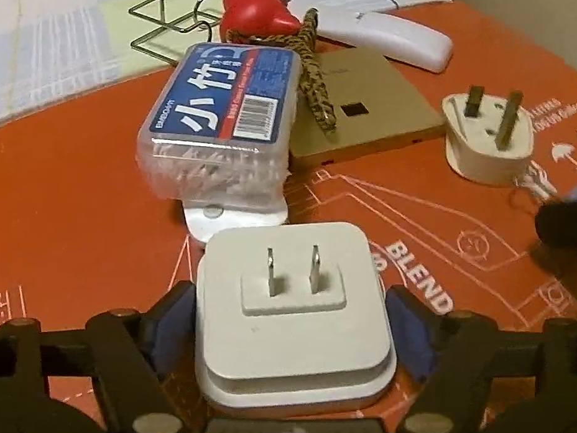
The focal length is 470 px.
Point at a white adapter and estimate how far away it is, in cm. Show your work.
Pixel: (293, 333)
Opposite edges: (196, 326), (386, 314)
Apparent span = √((386 - 196)² + (326 - 314)²) = 190 px
Physical span ≈ 5.5 cm
Depth = focal length × physical span / apparent span = 470 × 5.5 / 190 = 13.6 cm
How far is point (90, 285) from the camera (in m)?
0.171
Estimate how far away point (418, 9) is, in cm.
35.8
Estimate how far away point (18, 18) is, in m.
0.348
